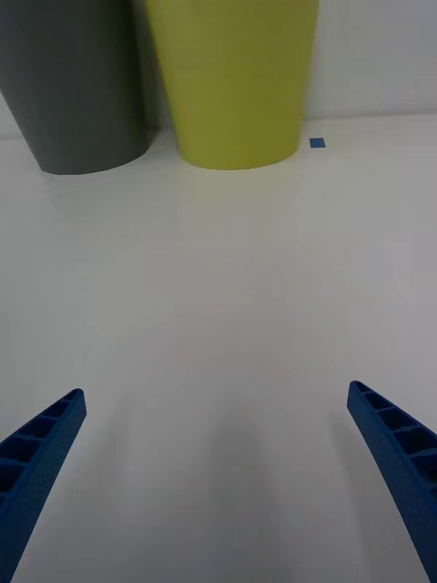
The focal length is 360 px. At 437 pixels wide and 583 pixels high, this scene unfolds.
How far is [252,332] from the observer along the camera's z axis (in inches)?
8.86

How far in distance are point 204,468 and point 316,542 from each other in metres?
0.05

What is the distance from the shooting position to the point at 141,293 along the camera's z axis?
0.865ft

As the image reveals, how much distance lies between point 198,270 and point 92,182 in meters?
0.24

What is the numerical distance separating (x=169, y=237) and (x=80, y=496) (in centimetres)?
21.6

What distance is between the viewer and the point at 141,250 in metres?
0.31

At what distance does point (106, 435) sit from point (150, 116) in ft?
1.73

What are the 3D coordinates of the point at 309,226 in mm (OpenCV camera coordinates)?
(84, -60, 315)

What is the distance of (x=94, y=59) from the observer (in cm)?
38.1

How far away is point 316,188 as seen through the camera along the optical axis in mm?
373

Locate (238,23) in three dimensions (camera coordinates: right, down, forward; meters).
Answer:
(0.022, -0.245, 0.319)

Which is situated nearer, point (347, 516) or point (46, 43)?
point (347, 516)

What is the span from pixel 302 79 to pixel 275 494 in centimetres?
40.5

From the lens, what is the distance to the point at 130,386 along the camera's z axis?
0.20m

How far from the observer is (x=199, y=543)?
0.14 m

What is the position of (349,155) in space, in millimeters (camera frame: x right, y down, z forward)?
(163, -169, 432)

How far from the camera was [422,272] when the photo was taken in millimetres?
256

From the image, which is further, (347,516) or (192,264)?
(192,264)

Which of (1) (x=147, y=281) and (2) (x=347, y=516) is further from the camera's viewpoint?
(1) (x=147, y=281)

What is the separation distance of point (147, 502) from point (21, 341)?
141mm

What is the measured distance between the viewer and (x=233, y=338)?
22.3 centimetres

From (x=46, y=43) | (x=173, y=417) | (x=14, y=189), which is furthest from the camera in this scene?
(x=14, y=189)

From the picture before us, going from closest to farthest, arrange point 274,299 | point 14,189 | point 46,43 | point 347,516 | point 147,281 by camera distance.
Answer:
point 347,516 → point 274,299 → point 147,281 → point 46,43 → point 14,189
